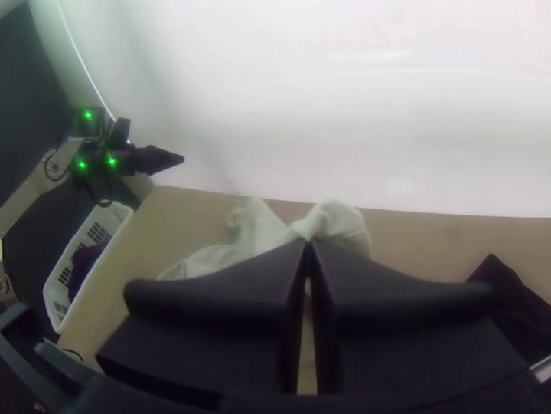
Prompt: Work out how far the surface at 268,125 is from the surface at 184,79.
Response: roughly 27.2 cm

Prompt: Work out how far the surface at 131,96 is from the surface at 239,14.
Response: roughly 59.8 cm

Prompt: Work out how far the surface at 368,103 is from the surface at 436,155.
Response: roughly 17.8 cm

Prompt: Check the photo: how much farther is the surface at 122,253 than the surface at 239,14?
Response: About 29.1 cm further away.

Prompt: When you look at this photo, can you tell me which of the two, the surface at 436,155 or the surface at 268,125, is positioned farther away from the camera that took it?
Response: Farther: the surface at 268,125

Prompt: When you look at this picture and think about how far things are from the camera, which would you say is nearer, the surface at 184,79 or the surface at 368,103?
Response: Looks like the surface at 368,103.

